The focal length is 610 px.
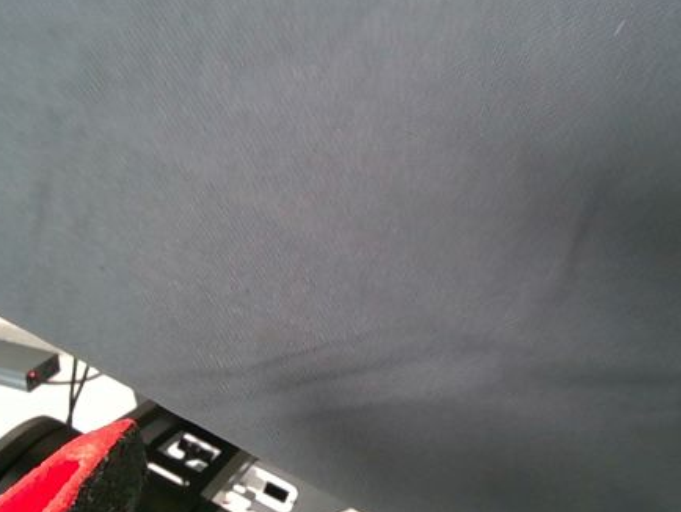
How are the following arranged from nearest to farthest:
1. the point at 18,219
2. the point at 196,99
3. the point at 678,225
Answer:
the point at 678,225 < the point at 196,99 < the point at 18,219

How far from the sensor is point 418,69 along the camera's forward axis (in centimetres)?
11.8

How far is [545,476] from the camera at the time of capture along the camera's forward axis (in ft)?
0.45

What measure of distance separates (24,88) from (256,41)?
0.06 meters

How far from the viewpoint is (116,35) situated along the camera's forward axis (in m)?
0.14

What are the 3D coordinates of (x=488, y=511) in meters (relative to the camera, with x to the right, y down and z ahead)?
(0.037, 0.063, 0.144)

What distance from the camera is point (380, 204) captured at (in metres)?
0.13

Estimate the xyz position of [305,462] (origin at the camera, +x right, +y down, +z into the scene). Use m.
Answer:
(-0.009, 0.054, 0.156)

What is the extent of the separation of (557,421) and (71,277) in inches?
4.92

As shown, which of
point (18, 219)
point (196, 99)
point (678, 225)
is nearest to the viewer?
point (678, 225)

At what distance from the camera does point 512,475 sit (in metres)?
0.14

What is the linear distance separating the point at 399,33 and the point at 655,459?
0.345ft

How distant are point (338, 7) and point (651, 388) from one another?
0.10 meters

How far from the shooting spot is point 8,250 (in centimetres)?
16.3

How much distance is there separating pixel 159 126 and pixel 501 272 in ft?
0.27

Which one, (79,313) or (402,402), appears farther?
(79,313)

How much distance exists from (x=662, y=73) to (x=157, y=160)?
105 mm

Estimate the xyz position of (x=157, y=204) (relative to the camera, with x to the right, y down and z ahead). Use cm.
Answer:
(-4.2, -1.2, 14.5)

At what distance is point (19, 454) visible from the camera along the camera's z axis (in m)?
0.45

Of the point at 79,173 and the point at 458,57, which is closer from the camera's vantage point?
the point at 458,57

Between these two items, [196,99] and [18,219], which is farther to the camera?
[18,219]

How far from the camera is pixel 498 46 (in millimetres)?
112

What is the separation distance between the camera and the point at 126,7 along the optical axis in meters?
0.13
